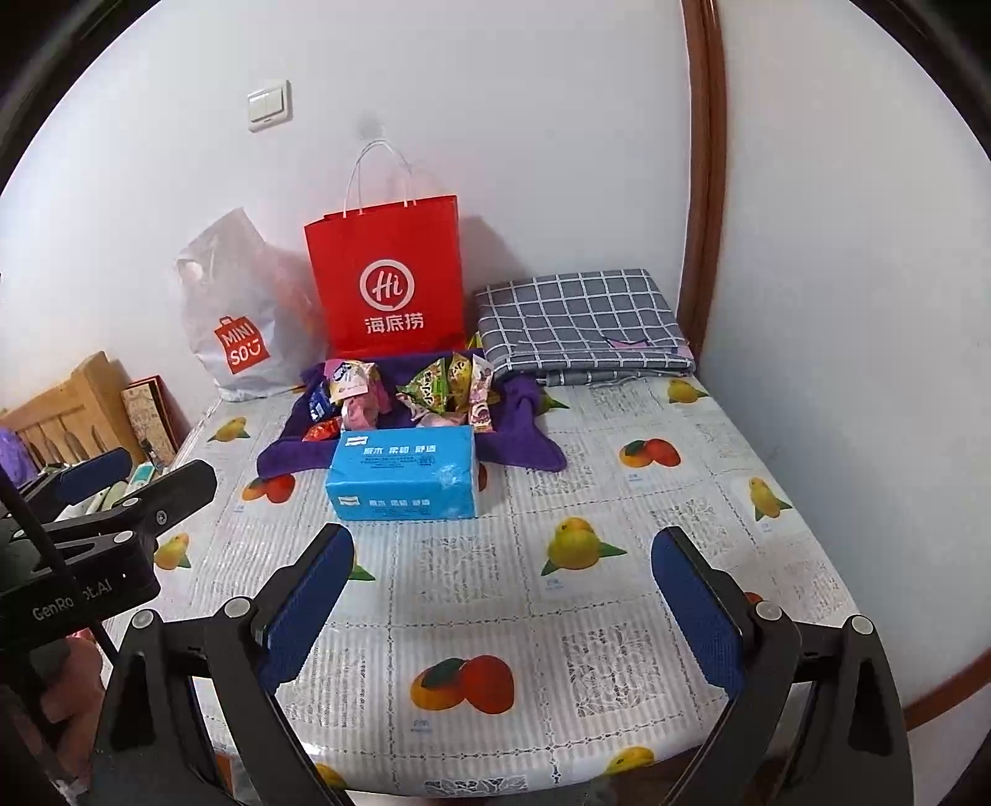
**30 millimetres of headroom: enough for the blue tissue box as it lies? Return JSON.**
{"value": false}

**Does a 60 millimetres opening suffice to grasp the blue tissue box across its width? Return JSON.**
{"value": false}

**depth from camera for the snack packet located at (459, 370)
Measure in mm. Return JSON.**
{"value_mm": 521}

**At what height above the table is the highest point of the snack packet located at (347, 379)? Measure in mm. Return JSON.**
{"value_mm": 78}

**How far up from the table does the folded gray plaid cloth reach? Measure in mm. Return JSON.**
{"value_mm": 107}

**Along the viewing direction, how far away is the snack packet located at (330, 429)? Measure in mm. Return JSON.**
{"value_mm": 459}

